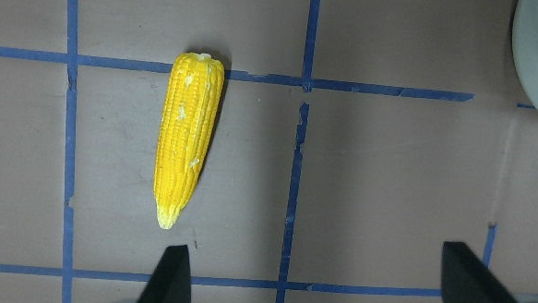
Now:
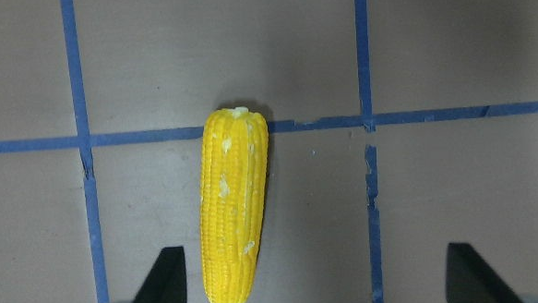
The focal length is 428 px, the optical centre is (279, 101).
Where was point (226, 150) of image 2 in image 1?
[188, 84]
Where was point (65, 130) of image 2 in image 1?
[57, 47]
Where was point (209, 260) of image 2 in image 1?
[161, 168]
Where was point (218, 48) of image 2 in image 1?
[195, 2]
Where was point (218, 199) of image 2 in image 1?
[175, 121]
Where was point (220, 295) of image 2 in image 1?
[165, 196]
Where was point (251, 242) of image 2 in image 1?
[196, 159]
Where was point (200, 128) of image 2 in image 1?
[170, 65]
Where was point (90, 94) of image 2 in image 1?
[83, 21]
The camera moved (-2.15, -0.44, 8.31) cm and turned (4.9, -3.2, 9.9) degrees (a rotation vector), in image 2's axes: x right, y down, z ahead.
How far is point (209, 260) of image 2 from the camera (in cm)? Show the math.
Match in image 1: (161, 168)
Lens distortion: small
Without the rotation = (161, 168) rotated by (-4.9, 3.2, -9.9) degrees = (201, 222)
Disparity in y = 222 - 260 = -38 px
Pixels from centre = 222 - 101 = 121 px
Depth = (focal length · move down - pixels from centre · move ahead) / disparity = (428 · (-0.44) - 121 · 8.31) / (-38) = (-188.32 - 1005.51) / (-38) = -1193.83 / (-38) = 31.4 cm
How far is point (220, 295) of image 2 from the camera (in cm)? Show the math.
Match in image 1: (165, 196)
Lens distortion: small
Without the rotation = (165, 196) rotated by (-4.9, 3.2, -9.9) degrees = (209, 250)
Disparity in y = 250 - 295 = -45 px
Pixels from centre = 250 - 101 = 149 px
Depth = (focal length · move down - pixels from centre · move ahead) / disparity = (428 · (-0.44) - 149 · 8.31) / (-45) = (-188.32 - 1238.19) / (-45) = -1426.51 / (-45) = 31.7 cm
